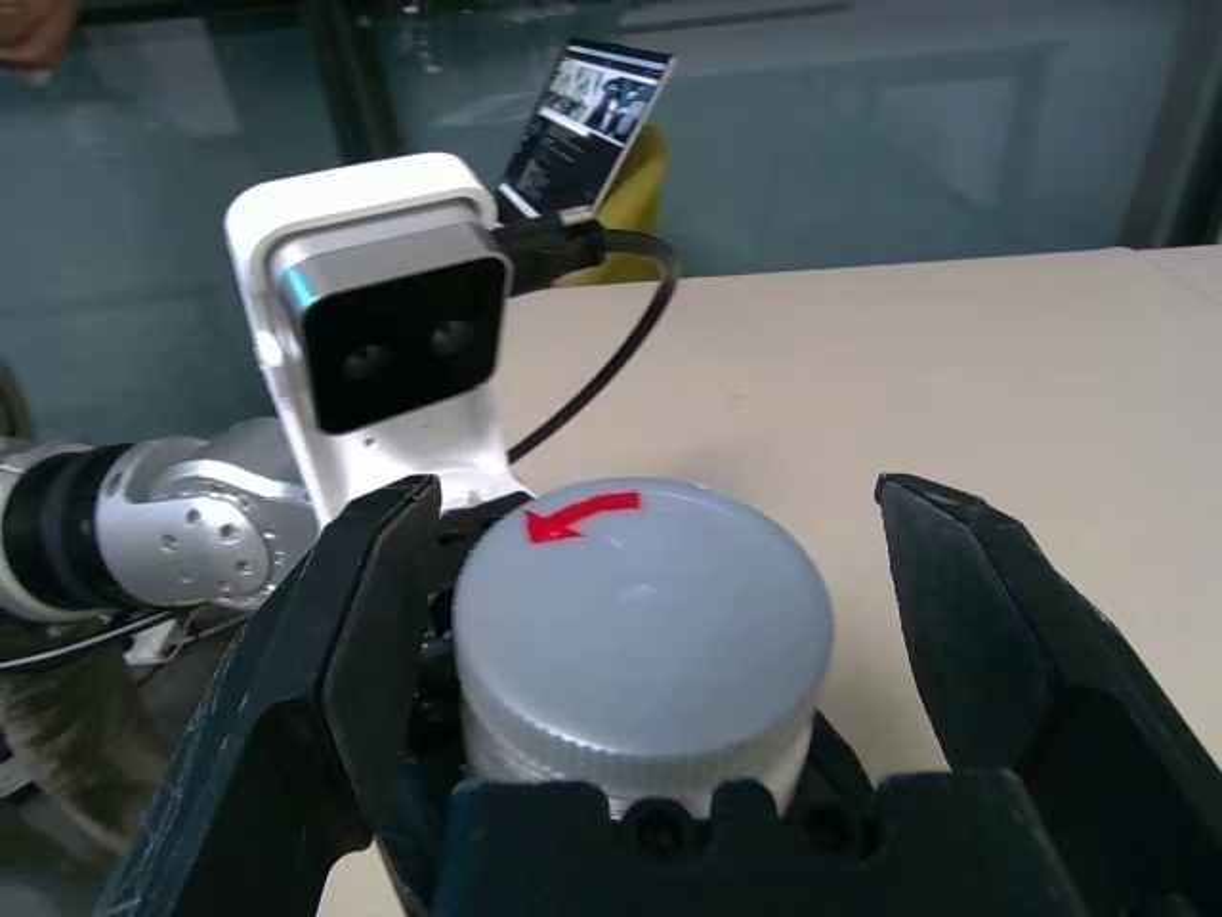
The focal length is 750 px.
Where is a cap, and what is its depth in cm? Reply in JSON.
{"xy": [638, 619], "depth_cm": 9.9}
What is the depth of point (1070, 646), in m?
0.080
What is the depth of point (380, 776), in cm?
8.7
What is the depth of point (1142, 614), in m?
0.307
